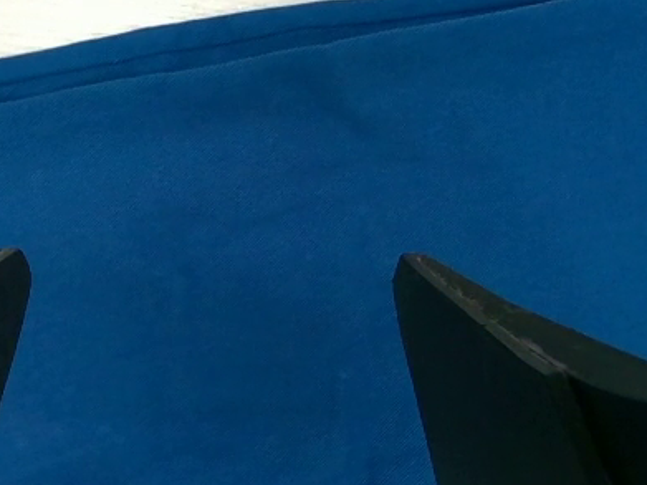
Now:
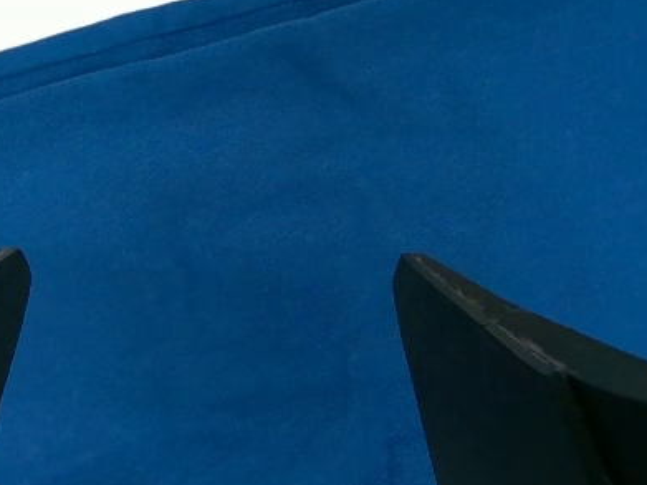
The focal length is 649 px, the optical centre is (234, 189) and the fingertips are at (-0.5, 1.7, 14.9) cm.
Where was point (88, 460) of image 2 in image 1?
[76, 457]
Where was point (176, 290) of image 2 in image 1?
[175, 296]
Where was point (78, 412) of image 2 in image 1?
[69, 409]
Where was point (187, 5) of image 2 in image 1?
[208, 24]
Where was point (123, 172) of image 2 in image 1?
[133, 179]
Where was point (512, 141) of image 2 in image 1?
[509, 178]
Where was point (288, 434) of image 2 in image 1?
[272, 446]
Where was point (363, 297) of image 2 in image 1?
[356, 317]
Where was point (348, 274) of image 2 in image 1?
[343, 294]
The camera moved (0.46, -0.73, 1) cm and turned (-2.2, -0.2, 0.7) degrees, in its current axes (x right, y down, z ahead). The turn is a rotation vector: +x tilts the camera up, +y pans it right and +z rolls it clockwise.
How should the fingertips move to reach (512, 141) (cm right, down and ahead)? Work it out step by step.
In image 1: (509, 178)
Lens distortion: small
Without the rotation = (509, 178) rotated by (2.2, 0.2, -0.7) degrees = (512, 150)
Disparity in y = 150 - 141 = 9 px, too small to triangulate
Estimated depth: about 29.6 cm
Right of the camera = (x - centre x) * depth / focal length = (512 - 234) * 29.6 / 649 = 12.7 cm
Down from the camera = (y - centre y) * depth / focal length = (141 - 189) * 29.6 / 649 = -2.2 cm
From the fingertips = (right, down, depth) - fingertips = (12.7, -2.2, 29.6) - (-0.5, 1.7, 14.9) = (13.2, -3.9, 14.7) cm
Between the fingers? no
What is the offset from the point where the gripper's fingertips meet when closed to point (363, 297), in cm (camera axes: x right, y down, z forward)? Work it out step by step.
In image 1: (356, 317)
Lens distortion: small
Without the rotation = (356, 317) rotated by (2.2, 0.2, -0.7) degrees = (359, 290)
Disparity in y = 290 - 297 = -7 px, too small to triangulate
Estimated depth: about 30.2 cm
Right of the camera = (x - centre x) * depth / focal length = (363 - 234) * 30.2 / 649 = 6.0 cm
Down from the camera = (y - centre y) * depth / focal length = (297 - 189) * 30.2 / 649 = 5.0 cm
From the fingertips = (right, down, depth) - fingertips = (6.0, 5.0, 30.2) - (-0.5, 1.7, 14.9) = (6.5, 3.3, 15.3) cm
Between the fingers? no
